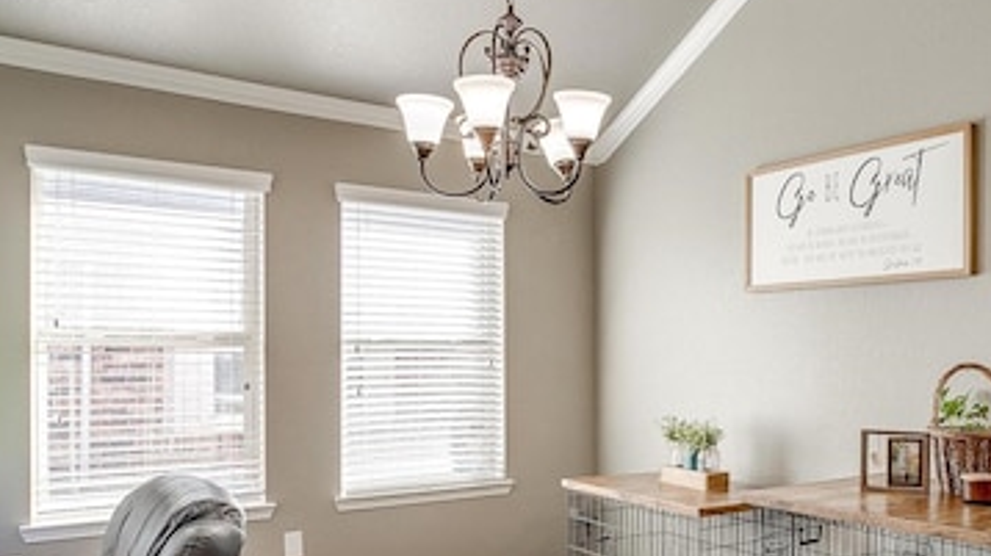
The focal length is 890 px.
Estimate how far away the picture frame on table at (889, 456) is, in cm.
310.5
